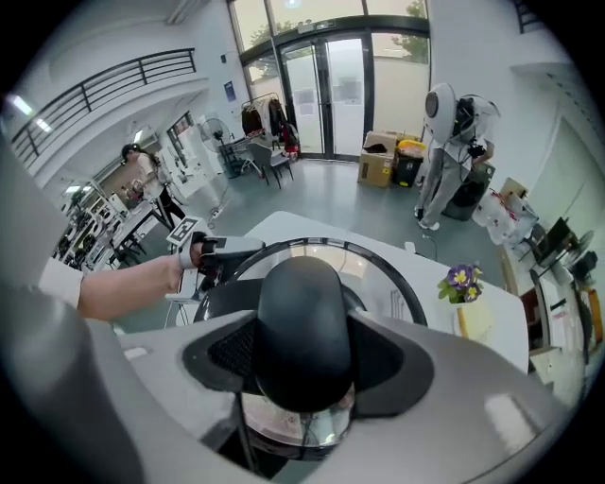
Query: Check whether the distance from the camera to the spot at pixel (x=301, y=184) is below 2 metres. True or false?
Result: false
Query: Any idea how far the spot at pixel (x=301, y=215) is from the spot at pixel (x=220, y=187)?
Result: ~2.41 metres
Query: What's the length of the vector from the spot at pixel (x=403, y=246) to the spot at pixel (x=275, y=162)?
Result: ~2.16 metres
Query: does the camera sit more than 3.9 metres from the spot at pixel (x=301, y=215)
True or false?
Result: false
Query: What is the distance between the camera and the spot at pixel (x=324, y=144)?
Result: ~2.72 metres
